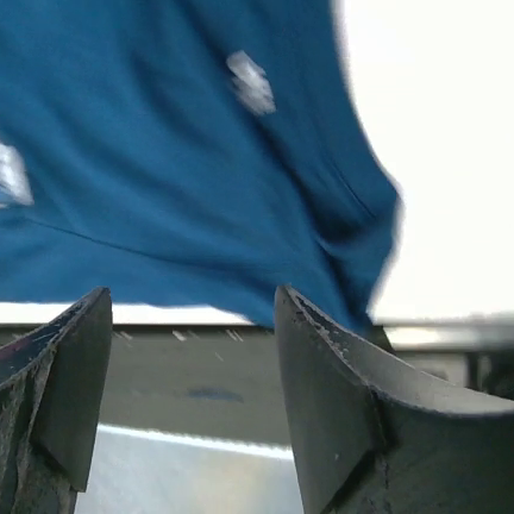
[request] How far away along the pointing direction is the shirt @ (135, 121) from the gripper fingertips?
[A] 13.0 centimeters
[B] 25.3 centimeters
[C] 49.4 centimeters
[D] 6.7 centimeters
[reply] [A]
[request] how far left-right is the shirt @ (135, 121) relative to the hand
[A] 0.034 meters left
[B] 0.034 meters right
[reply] [A]
